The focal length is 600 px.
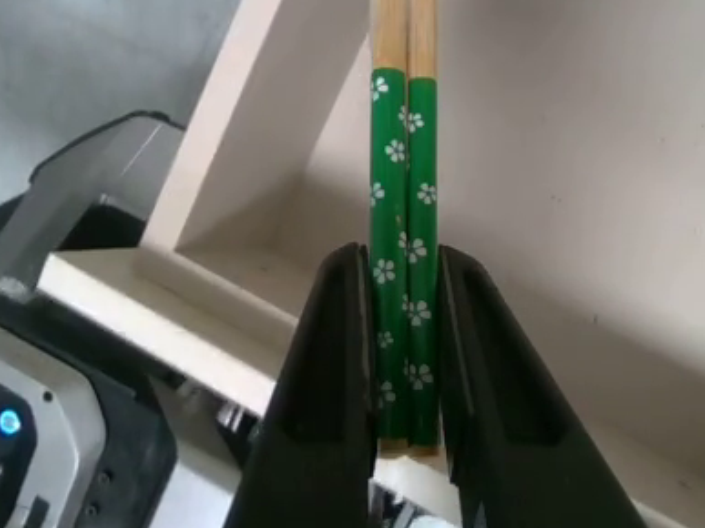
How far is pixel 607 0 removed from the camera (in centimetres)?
38.1

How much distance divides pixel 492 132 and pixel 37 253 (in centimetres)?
50.8

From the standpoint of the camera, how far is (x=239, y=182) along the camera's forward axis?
0.337m

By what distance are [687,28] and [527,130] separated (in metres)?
0.113

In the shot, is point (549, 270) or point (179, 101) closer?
point (549, 270)

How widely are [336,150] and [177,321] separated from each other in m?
0.193

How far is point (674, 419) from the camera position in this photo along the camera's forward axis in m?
0.387

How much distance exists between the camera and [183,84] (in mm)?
804

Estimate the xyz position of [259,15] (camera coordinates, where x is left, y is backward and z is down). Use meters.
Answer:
(0.044, -0.283, -0.117)

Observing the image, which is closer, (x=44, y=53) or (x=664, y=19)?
(x=664, y=19)

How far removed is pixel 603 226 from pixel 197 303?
0.861 feet

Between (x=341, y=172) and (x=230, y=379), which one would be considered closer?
(x=230, y=379)

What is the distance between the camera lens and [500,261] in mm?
404

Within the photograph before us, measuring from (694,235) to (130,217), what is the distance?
536 millimetres

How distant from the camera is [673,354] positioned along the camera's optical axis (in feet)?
1.268

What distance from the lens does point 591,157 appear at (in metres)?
0.388

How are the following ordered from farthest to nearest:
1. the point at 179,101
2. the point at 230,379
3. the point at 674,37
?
the point at 179,101, the point at 674,37, the point at 230,379

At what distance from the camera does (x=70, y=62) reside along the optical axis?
0.847 meters

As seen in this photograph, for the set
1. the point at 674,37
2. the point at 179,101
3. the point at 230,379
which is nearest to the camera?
the point at 230,379

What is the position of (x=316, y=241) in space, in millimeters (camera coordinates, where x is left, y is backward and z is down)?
(26, -423, -16)

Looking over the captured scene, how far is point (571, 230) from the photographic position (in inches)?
15.51

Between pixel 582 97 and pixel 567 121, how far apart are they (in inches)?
0.68

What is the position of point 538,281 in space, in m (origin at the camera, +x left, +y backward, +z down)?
(-0.125, -0.400, 0.012)
